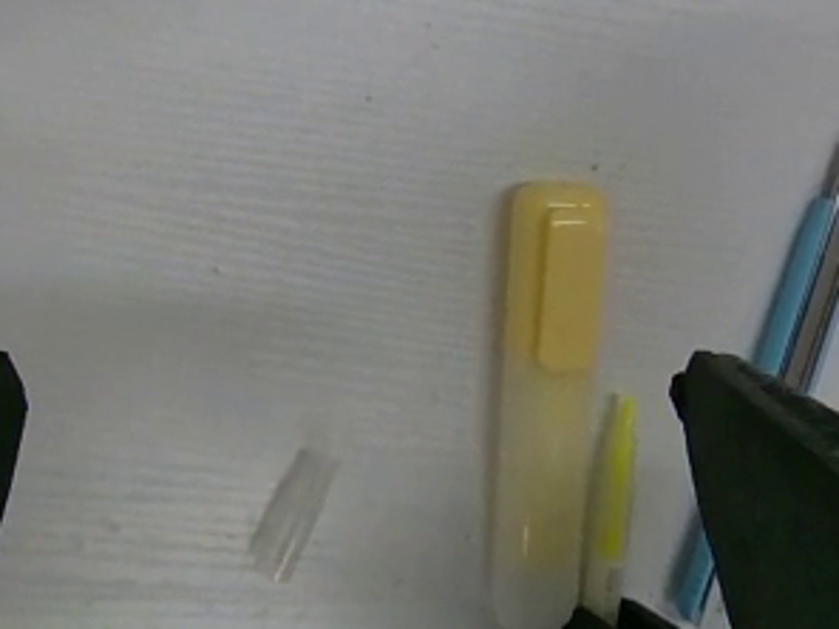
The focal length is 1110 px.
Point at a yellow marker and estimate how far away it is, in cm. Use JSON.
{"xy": [559, 222], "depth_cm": 26.4}
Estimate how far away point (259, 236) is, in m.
0.259
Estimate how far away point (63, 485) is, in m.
0.259
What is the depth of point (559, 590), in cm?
29.7
